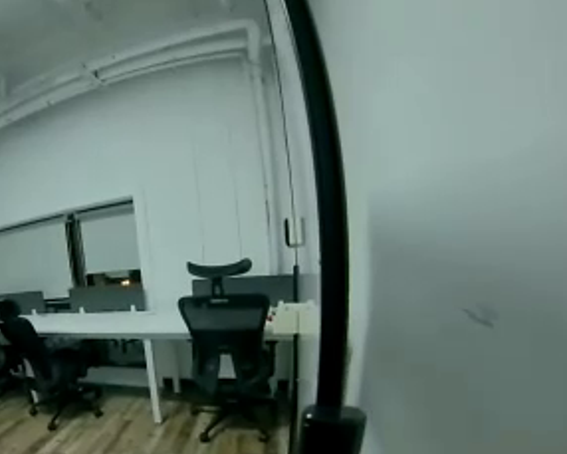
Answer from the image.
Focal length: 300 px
Prompt: How far is the point at (161, 361) from me, looking through this camera?
A) 378 cm
B) 225 cm
C) 634 cm
Response: B

Prompt: Compute the depth of the point at (6, 147) in camera coordinates.
A) 458 cm
B) 224 cm
C) 320 cm
Response: B

Prompt: Estimate the distance from the camera to the point at (60, 147).
A) 345 cm
B) 519 cm
C) 229 cm
Response: C

Prompt: Which one is farther, camera-wise: the point at (102, 425) or the point at (32, 266)?
A) the point at (102, 425)
B) the point at (32, 266)
Response: B

Prompt: For this image, determine the depth of the point at (123, 209).
A) 241 cm
B) 416 cm
Response: A

Prompt: What's the 3D distance the point at (60, 147) to the point at (32, 266)?
A) 12 cm
B) 126 cm
C) 26 cm
D) 58 cm
Response: B

